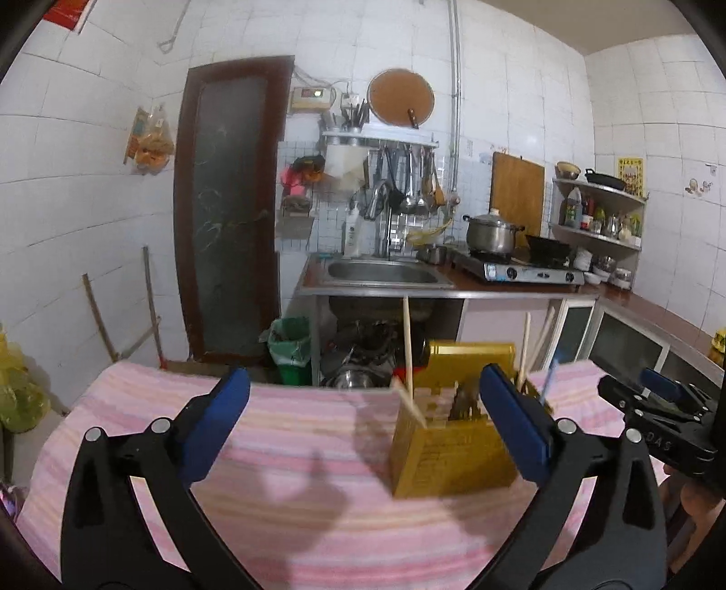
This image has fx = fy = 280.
Which lies at a shorter distance from the camera: the pink striped cloth located at 282,454 or pixel 304,400?
the pink striped cloth located at 282,454
Next: pixel 303,253 or the yellow utensil holder located at 454,459, which is closer to the camera?
the yellow utensil holder located at 454,459
how far between the yellow utensil holder located at 454,459 and pixel 465,139
Roughly is fine. Spell it out.
one hundred sixty-one centimetres
Seen from the camera, which is farther off, pixel 321,82 or pixel 465,139?
pixel 465,139
Estimate how far from the lens pixel 451,218 is. Roughly is fine. Spell it out.
one hundred forty-six centimetres
Could you estimate how far pixel 462,103 is from the camera? Roughly is fine. Spell it out.
one hundred twenty-nine centimetres
Distance, the pink striped cloth located at 282,454 to pixel 321,82? Roughly is fine. Spell it out.
one hundred fifty-seven centimetres
